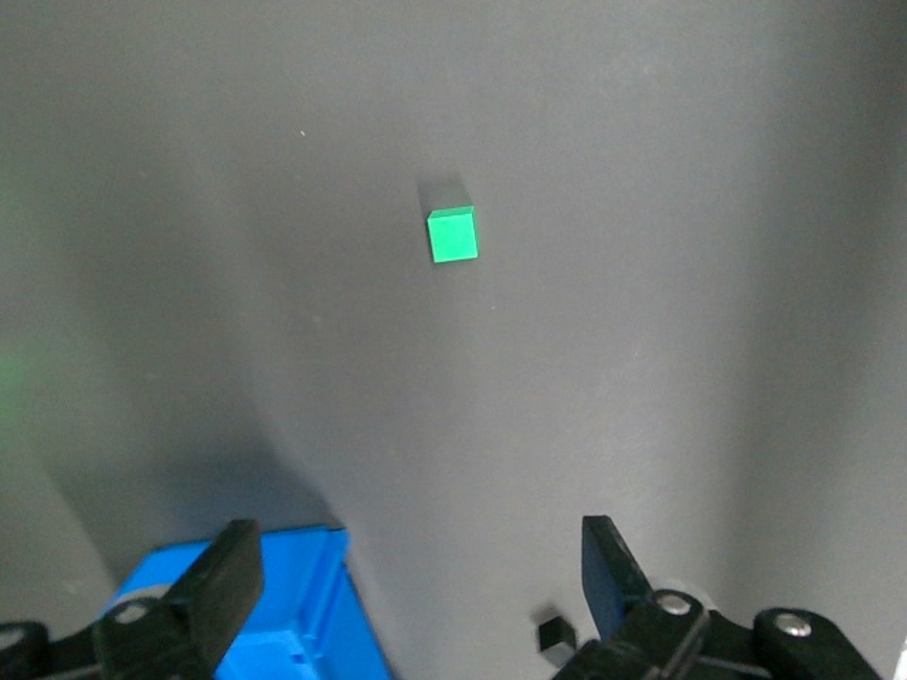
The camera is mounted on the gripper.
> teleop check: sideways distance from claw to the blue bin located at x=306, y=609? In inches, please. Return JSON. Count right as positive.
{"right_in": -5.0}
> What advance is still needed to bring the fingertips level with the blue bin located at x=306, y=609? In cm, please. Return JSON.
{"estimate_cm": 31.5}
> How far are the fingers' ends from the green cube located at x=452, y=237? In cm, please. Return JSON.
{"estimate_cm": 30.3}
